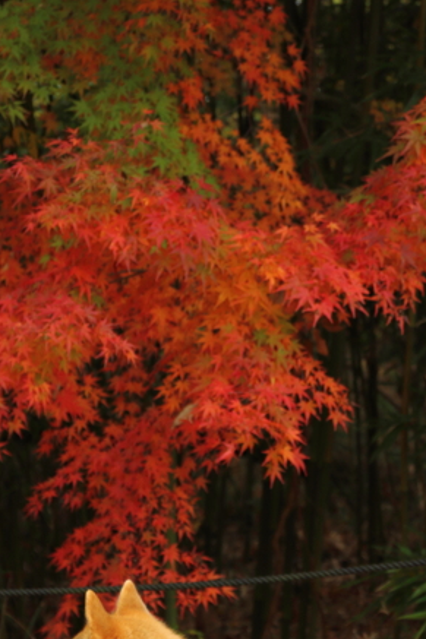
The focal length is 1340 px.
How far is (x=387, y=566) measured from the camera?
13.4 ft

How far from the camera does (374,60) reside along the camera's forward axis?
21.5 feet

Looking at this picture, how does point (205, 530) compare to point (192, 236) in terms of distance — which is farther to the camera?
point (205, 530)

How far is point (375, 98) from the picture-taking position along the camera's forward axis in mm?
6413

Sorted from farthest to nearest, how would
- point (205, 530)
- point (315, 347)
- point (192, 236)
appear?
1. point (205, 530)
2. point (315, 347)
3. point (192, 236)

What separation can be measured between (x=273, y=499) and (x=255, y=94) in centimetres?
228

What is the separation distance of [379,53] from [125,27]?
7.03ft

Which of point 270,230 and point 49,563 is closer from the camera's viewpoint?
point 270,230

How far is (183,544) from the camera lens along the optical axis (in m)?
6.90

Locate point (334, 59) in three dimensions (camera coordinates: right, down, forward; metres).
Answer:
(0.65, -1.38, 7.35)

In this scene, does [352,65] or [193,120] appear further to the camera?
[352,65]

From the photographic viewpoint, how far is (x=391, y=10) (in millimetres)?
7413

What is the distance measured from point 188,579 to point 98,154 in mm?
1888

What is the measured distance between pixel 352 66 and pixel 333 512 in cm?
300

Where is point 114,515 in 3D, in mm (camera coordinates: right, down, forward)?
(-391, 780, 5286)

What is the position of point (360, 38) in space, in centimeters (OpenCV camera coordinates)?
(78, -148, 730)

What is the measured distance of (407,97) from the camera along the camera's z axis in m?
6.50

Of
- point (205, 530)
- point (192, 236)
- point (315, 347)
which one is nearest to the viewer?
point (192, 236)

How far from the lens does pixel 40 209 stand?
4488 mm

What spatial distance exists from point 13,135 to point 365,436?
345 cm

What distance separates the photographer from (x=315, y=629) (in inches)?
271

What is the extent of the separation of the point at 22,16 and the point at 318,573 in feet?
7.66

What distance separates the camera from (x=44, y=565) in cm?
673
